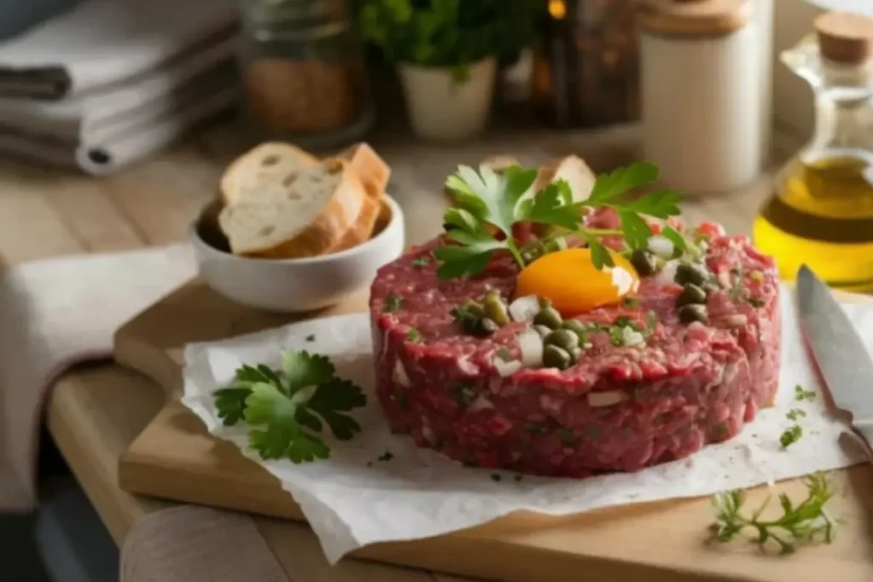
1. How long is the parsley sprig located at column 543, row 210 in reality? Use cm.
It's 8.1 centimetres long.
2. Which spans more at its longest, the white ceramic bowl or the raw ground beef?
my pick is the raw ground beef
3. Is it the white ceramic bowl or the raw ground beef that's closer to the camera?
It's the raw ground beef.
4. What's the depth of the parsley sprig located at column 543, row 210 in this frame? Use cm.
The parsley sprig located at column 543, row 210 sits about 75.0 centimetres away.
